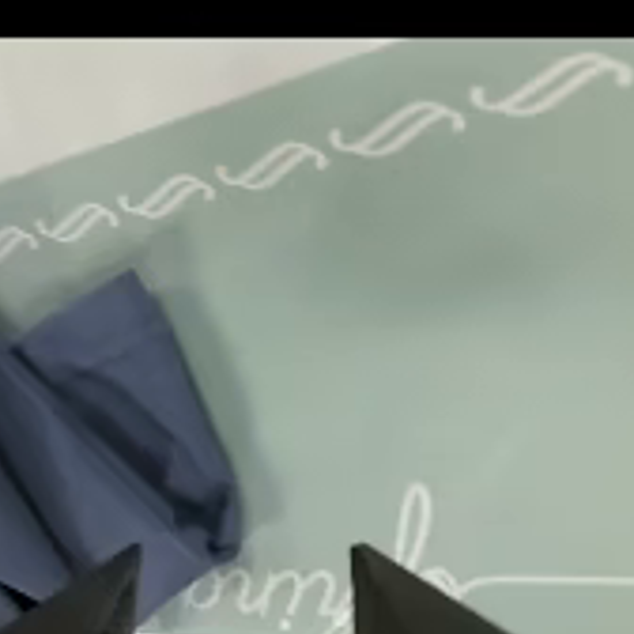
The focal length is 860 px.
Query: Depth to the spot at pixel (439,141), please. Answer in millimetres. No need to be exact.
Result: 213 millimetres.
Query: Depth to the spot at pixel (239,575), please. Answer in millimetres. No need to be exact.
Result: 279 millimetres.
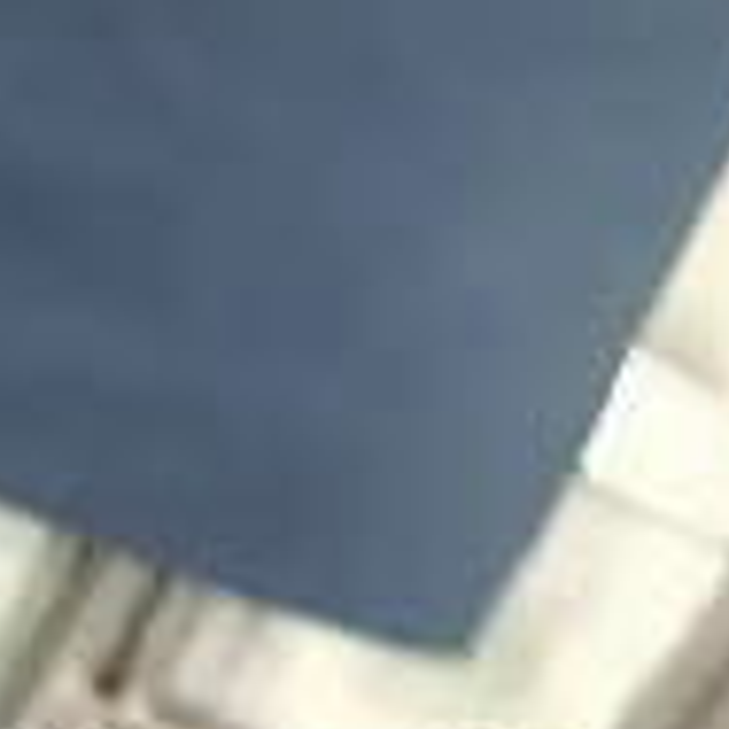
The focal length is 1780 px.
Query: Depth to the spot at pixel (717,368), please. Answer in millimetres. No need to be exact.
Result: 397 millimetres.
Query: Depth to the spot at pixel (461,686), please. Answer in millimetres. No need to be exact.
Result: 419 millimetres.
